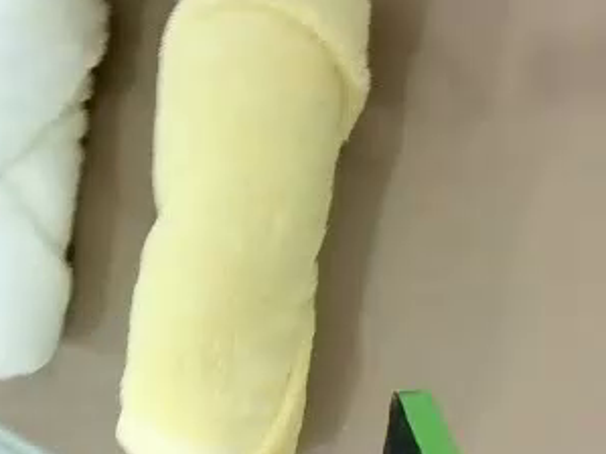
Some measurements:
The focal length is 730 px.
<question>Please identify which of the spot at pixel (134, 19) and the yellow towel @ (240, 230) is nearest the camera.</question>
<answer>The yellow towel @ (240, 230)</answer>
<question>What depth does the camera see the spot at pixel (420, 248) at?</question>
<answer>0.306 meters</answer>
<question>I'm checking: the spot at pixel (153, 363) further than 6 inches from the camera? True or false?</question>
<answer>True</answer>
